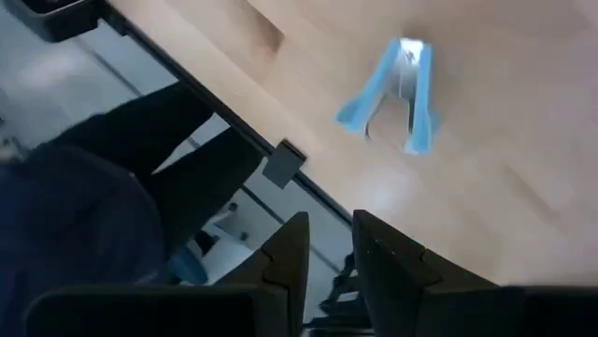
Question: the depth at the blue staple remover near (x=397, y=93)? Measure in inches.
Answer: 5.8

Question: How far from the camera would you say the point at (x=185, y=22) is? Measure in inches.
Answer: 8.5

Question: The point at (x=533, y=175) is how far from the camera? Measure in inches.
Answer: 6.1

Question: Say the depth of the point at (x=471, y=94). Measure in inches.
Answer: 5.7

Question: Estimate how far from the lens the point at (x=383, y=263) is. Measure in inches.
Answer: 3.0

